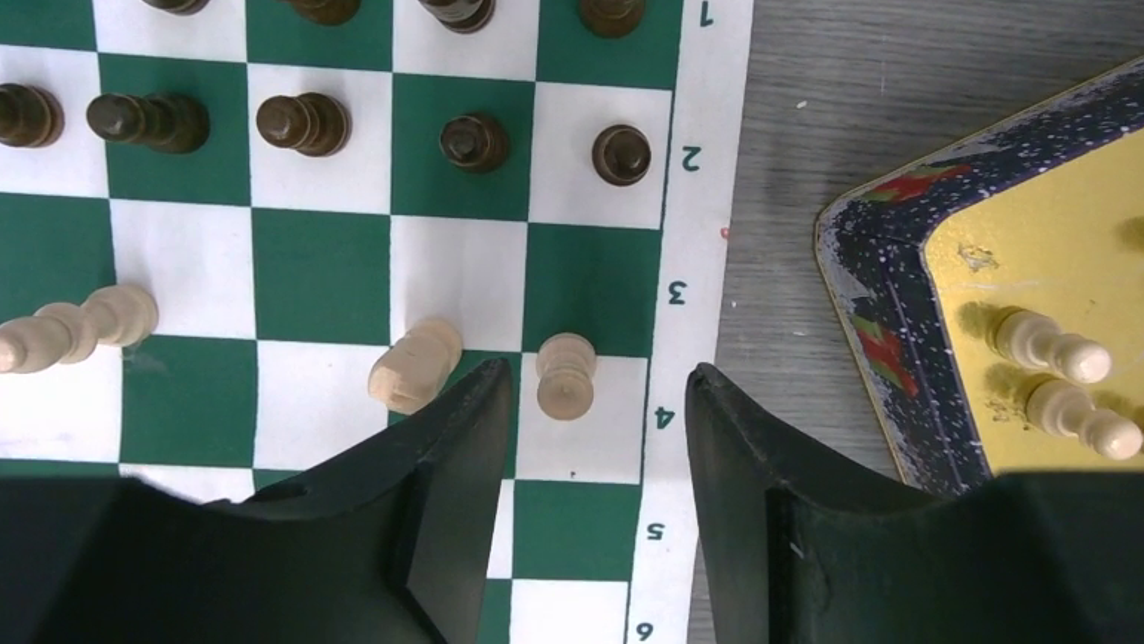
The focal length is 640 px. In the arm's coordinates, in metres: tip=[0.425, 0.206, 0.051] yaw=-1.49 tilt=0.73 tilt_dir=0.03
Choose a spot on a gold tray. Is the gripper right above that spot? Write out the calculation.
Gold tray: at (1083, 229)
Going straight down, the gripper lands at: (591, 350)
Error right in the image ≈ 0.140 m
Error up in the image ≈ 0.032 m
Image right, in the arm's axes = (cos(yaw), sin(yaw)) = (cos(-1.49), sin(-1.49)) = (0.081, -0.997)
Image up, in the arm's axes = (-sin(yaw), cos(yaw)) = (0.997, 0.081)
Move = error right × image right + error up × image up = 0.140 × (0.081, -0.997) + 0.032 × (0.997, 0.081) = (0.043, -0.137) m
New position = tip + move = (0.425, 0.206) + (0.043, -0.137) = (0.468, 0.069) m
Length of the move = √(0.043² + (-0.137)²) = 0.144 m
Lined up (within 0.02 m)? 0.144 ≥ 0.02, so no
